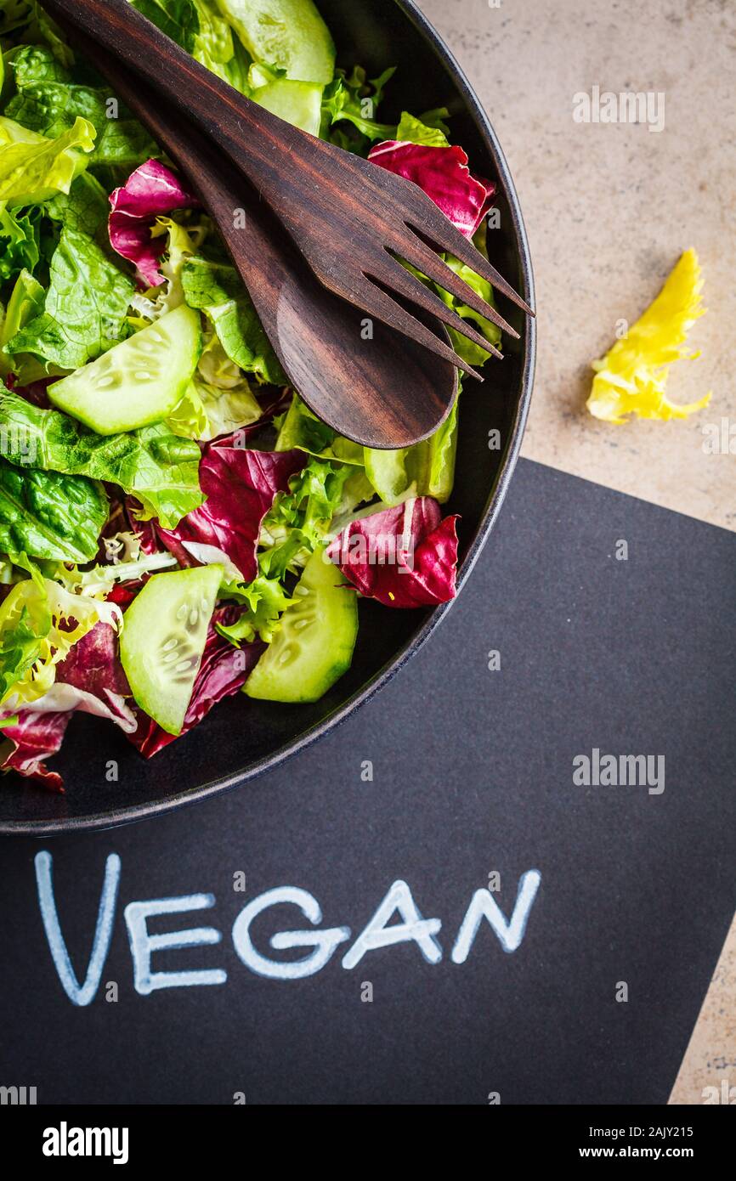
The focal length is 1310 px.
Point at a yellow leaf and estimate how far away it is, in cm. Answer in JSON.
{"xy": [651, 353], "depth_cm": 39.4}
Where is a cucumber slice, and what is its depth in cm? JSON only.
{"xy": [168, 641], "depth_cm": 35.0}
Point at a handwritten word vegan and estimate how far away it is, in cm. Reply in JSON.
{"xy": [280, 940], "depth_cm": 40.3}
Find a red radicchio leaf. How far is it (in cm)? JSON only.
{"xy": [234, 502], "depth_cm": 35.5}
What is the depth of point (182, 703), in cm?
35.3
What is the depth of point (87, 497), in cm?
34.2
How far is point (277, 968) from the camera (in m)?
0.403
